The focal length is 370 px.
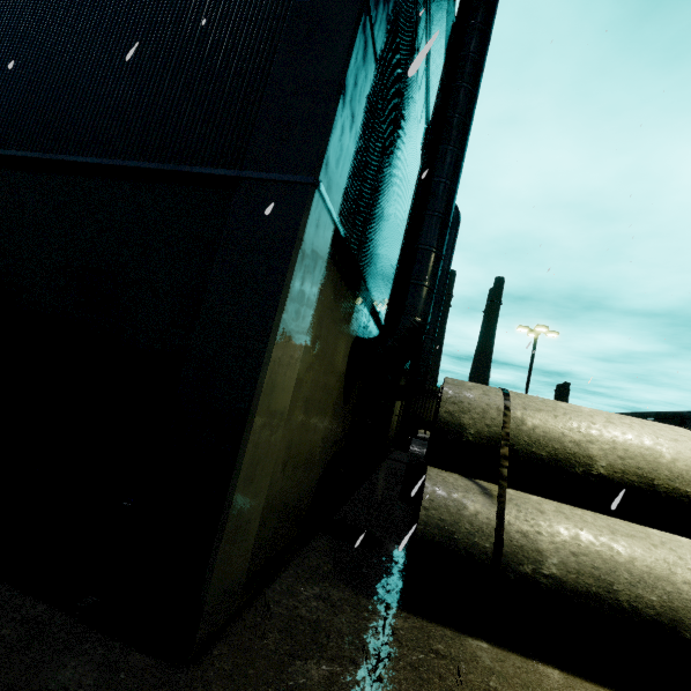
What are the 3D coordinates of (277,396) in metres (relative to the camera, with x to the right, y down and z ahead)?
(-0.80, 0.60, 4.33)

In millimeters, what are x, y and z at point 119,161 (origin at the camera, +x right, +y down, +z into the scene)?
(-2937, -2397, 4761)

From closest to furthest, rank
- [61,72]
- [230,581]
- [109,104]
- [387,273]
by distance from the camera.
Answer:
[230,581], [109,104], [61,72], [387,273]

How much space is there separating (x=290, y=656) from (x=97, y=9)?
9.42m

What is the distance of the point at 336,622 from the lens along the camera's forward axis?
4.75 meters

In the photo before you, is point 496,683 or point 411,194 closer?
point 496,683

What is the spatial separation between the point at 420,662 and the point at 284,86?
710cm

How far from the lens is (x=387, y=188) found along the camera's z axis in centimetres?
866

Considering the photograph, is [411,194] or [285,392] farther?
[411,194]

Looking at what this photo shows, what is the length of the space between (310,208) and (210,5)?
3.82 meters

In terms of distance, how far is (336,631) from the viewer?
15.0 ft

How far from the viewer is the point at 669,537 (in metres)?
5.62

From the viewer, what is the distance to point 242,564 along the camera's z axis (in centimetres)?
430

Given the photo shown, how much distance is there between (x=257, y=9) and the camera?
5.08 metres

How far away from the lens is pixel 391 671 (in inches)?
162

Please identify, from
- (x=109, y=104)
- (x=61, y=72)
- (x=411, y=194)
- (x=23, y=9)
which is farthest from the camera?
(x=411, y=194)

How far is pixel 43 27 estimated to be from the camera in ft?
19.7

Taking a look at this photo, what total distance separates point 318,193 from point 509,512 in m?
5.35

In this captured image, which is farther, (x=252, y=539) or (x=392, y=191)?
(x=392, y=191)

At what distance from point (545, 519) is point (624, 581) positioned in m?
1.10

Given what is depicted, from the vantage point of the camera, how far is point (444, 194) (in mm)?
8513

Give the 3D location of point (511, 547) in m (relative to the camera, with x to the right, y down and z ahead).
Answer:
(2.39, 2.91, 5.36)

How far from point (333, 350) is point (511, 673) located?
5.18 m
